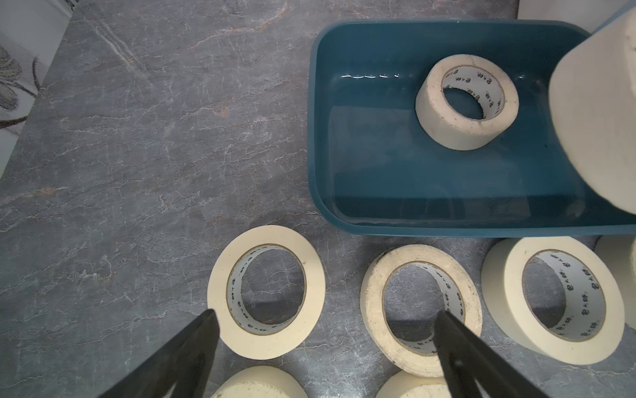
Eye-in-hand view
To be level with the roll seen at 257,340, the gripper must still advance 6.5 centimetres.
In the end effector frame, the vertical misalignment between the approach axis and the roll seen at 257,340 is 11.7 centimetres down.
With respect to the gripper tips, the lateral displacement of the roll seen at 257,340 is 6.2 centimetres to the left.
